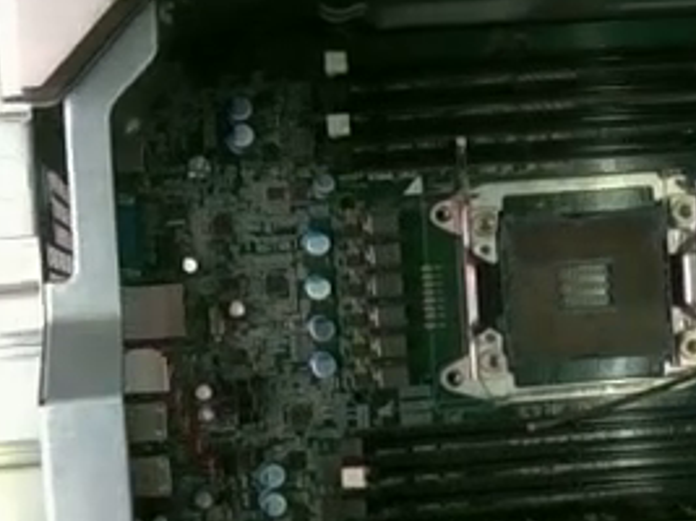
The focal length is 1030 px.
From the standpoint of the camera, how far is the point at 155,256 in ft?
1.13

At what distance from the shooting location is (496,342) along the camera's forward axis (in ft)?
1.18

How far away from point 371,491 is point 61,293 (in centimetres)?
16.6

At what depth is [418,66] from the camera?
0.36 metres

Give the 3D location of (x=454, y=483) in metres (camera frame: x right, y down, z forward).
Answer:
(0.036, 0.077, 0.354)

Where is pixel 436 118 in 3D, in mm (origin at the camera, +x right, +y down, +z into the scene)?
(29, -47, 360)

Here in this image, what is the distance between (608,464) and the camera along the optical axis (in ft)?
1.19

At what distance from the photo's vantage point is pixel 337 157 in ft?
1.17

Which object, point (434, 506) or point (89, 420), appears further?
point (434, 506)

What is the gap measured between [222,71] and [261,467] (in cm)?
13.6

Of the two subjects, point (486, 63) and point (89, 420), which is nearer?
point (89, 420)

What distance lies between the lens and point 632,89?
1.218ft

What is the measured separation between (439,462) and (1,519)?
157 millimetres

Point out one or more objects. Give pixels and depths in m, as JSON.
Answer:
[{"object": "motherboard", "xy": [256, 311], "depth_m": 0.350}]

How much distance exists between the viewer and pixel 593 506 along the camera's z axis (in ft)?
1.18

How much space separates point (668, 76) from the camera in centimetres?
37.3

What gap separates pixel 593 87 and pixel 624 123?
0.02m
